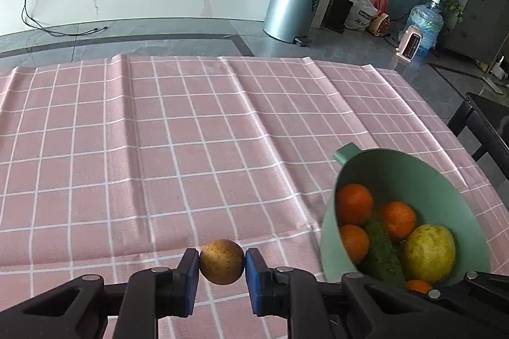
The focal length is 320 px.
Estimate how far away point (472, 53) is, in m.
2.210
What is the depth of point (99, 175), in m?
0.316
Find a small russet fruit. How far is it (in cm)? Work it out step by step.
Position in the image: (222, 262)
Edge pixels: (222, 239), (222, 285)
Apparent size = 285 - 239 = 46 px
Real size ≈ 2.1 cm
Distance = focal length × real size / apparent size = 320 × 2.1 / 46 = 14.6 cm
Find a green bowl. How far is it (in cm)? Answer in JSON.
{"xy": [434, 176], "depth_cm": 30.2}
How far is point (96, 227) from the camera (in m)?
0.276
